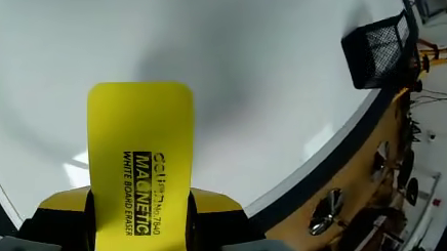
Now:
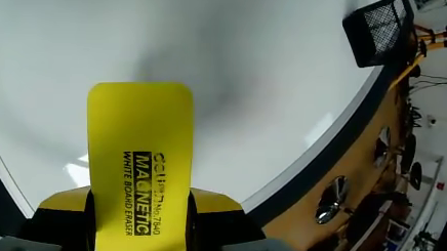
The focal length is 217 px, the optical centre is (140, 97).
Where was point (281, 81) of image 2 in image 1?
[281, 91]
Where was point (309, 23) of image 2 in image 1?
[311, 32]
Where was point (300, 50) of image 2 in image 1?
[302, 60]
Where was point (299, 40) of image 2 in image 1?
[301, 49]
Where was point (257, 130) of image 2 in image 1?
[256, 140]
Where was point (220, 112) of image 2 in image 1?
[219, 121]
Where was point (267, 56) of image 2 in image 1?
[267, 65]
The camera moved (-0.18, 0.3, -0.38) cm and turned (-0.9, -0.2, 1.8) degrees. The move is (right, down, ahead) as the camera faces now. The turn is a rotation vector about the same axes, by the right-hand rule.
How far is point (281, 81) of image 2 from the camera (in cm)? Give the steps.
Match in image 1: (281, 91)
Lens distortion: too large to triangulate
Depth by eye ≈ 18.5 cm
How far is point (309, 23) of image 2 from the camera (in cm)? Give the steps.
Match in image 1: (311, 32)
Lens distortion: too large to triangulate
Depth by eye ≈ 18.2 cm
